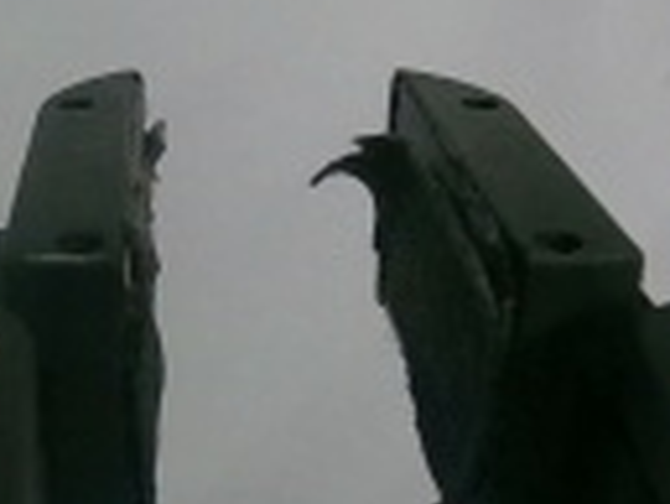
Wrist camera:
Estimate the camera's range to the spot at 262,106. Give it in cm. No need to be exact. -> It's about 19 centimeters away.
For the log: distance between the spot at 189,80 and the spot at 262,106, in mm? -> About 13 millimeters, straight-line.
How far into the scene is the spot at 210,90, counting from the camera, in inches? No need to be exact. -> Depth: 8 inches.
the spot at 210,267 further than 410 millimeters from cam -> nope
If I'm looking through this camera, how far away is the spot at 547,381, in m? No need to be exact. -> I'd say 0.08 meters.
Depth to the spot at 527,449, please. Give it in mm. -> I'd say 81 millimeters.
